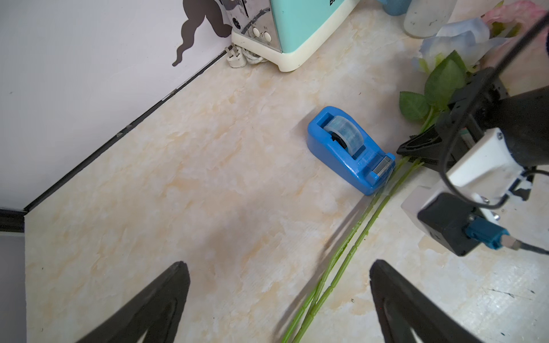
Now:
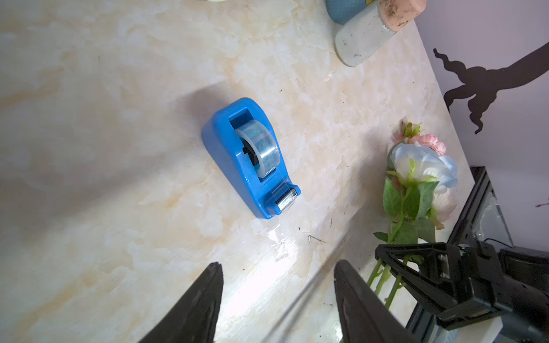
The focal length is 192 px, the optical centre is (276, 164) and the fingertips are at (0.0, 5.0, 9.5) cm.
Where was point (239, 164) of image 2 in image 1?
[333, 151]
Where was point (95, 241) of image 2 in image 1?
[265, 218]
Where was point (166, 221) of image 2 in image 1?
[298, 204]
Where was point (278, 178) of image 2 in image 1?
[371, 153]
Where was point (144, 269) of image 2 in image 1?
[291, 235]
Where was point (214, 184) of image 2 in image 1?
[323, 175]
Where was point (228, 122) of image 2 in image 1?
[317, 126]
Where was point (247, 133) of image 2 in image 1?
[331, 126]
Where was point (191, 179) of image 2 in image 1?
[307, 175]
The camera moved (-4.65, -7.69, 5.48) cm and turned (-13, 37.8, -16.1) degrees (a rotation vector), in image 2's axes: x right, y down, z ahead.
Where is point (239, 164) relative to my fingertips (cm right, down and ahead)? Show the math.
In image 1: (333, 151)
Lens distortion: small
Corrected for the turn = (333, 151) rotated by (13, -37.8, 16.1) degrees = (211, 102)
Parallax in y = 102 - 164 = -62 px
Pixels from centre = 102 - 164 = -62 px
Depth = (focal length * move down - pixels from centre * move ahead) / parallax = (192 * (-7.69) - (-62) * 5.48) / (-62) = (-1476.48 - (-339.76)) / (-62) = -1136.72 / (-62) = 18.3 cm
Right of the camera = (x - centre x) * depth / focal length = (239 - 276) * 18.3 / 192 = -3.5 cm
Down from the camera = (y - centre y) * depth / focal length = (164 - 164) * 18.3 / 192 = 0.0 cm
Offset = (right, down, depth) - fingertips = (-3.5, 0.0, 18.3) - (0.0, 5.0, 9.5) = (-3.5, -5.0, 8.8) cm
Would the fingertips close on that exact spot? no
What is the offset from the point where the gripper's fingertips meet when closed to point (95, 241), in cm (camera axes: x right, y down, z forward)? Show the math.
In image 1: (265, 218)
Lens distortion: small
Corrected for the turn = (265, 218) rotated by (13, -37.8, 16.1) degrees = (99, 154)
Parallax in y = 154 - 241 = -87 px
Pixels from centre = 154 - 164 = -10 px
Depth = (focal length * move down - pixels from centre * move ahead) / parallax = (192 * (-7.69) - (-10) * 5.48) / (-87) = (-1476.48 - (-54.8)) / (-87) = -1421.68 / (-87) = 16.3 cm
Right of the camera: about -15.4 cm
Down from the camera: about 6.2 cm
Offset = (right, down, depth) - fingertips = (-15.4, 6.2, 16.3) - (0.0, 5.0, 9.5) = (-15.4, 1.2, 6.8) cm
Would the fingertips close on that exact spot? no
